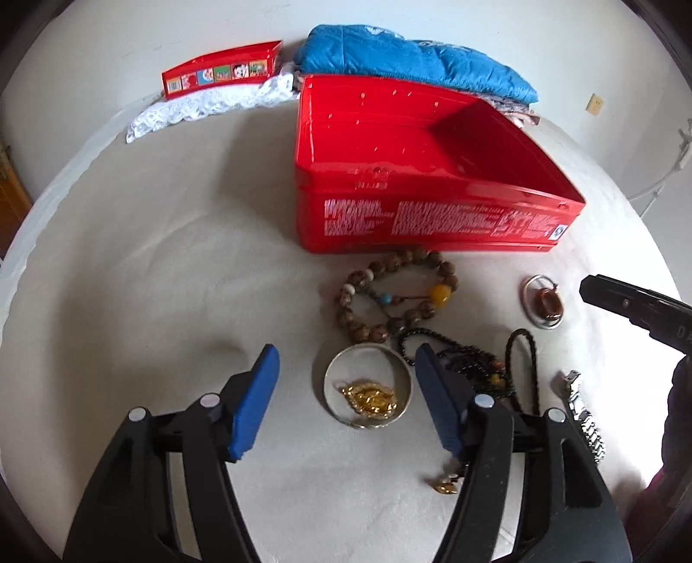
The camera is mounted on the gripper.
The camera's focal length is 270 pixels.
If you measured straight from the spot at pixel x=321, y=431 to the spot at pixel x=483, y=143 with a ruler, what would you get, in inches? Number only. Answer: 15.1
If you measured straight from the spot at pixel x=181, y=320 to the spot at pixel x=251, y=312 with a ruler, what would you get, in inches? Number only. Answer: 2.0
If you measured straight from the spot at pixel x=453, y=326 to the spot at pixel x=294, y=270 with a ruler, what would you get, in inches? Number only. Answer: 4.4
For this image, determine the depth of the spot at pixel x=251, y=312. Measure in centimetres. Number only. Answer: 15.6
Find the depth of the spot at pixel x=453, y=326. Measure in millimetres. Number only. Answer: 162
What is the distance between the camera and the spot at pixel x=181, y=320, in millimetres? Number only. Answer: 148
